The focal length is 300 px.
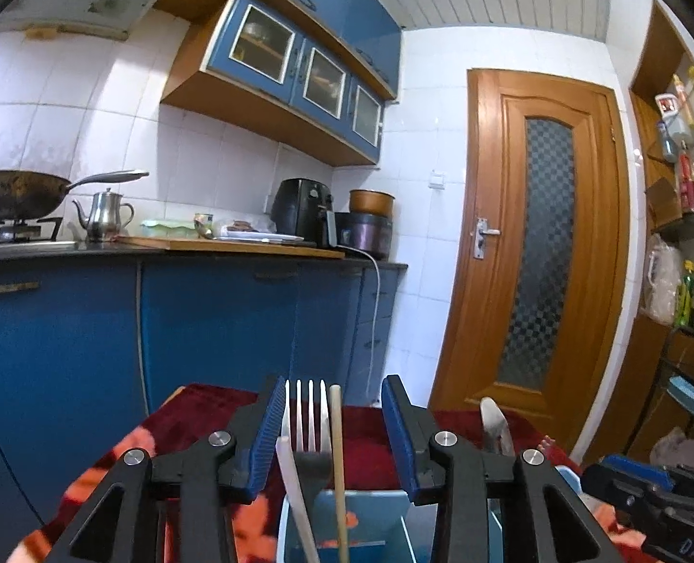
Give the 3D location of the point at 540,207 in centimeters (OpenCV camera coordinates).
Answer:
(86.0, -34.4, 109.7)

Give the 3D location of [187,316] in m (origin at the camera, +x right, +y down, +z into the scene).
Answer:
(-0.333, 0.068, 0.558)

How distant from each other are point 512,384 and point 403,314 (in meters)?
0.661

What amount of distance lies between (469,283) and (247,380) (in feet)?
3.241

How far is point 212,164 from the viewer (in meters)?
1.039

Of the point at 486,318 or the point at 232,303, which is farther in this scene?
the point at 486,318

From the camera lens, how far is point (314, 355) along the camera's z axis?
0.981 meters

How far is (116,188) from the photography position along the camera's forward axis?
0.729 m

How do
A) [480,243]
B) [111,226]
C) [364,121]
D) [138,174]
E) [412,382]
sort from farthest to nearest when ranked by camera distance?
[412,382], [364,121], [480,243], [111,226], [138,174]

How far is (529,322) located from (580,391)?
0.447 metres

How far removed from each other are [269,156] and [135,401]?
1.162 metres

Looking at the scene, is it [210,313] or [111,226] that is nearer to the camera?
[210,313]

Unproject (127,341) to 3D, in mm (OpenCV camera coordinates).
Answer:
(-414, 105, 443)

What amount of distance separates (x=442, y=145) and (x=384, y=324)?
38.33 inches

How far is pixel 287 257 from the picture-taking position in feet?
2.585

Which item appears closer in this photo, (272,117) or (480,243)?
(272,117)

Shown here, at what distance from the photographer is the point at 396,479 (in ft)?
0.837

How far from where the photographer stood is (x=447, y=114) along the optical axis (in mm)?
1334

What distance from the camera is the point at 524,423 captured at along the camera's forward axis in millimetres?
380

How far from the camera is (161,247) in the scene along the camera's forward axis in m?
0.472

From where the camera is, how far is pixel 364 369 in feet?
4.409

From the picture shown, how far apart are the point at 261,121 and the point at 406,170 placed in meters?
0.780

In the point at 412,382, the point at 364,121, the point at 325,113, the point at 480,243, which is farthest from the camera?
the point at 412,382
